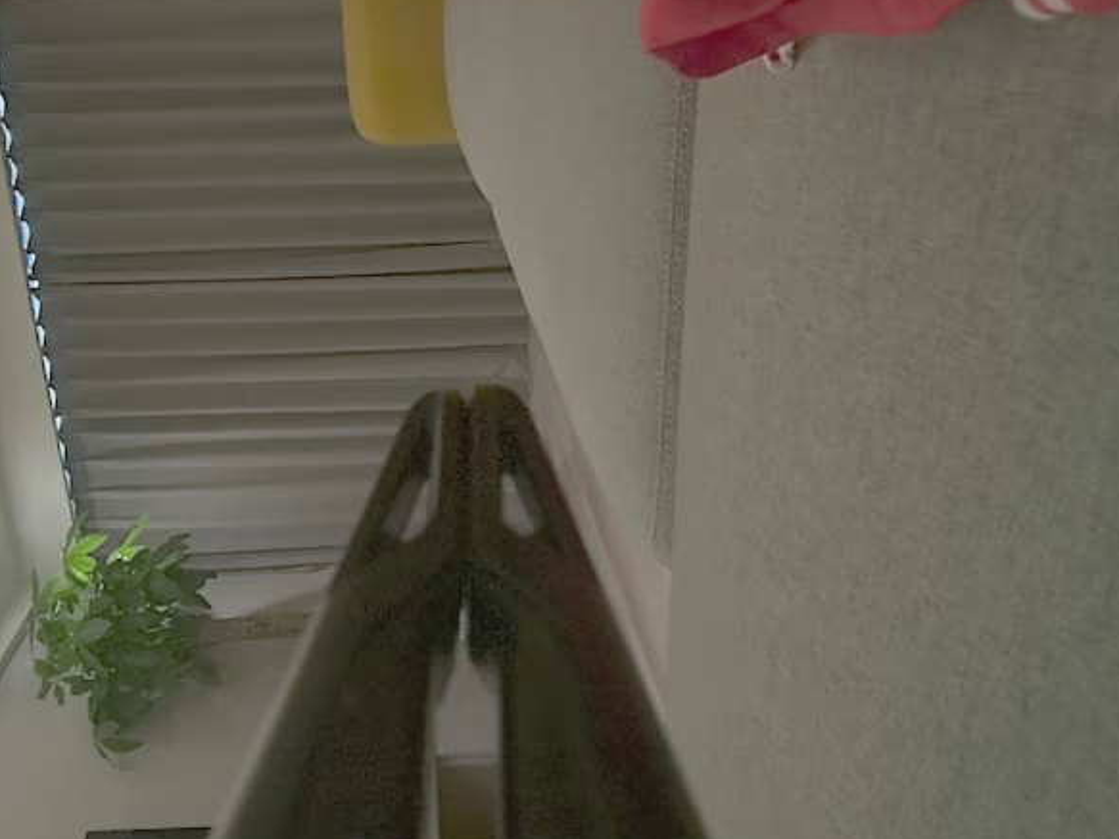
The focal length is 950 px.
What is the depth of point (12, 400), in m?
3.90
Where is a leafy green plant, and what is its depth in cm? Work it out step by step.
Pixel: (119, 609)
Edges: (32, 648), (199, 636)
Size in pixels = sqrt((199 - 32)**2 + (648 - 636)**2) = 167 px
Physical size ~ 57.6 cm
Depth = focal length * physical size / size in pixels = 950 * 57.6 / 167 = 327.7 cm
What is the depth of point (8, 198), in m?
3.61
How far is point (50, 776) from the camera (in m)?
3.14
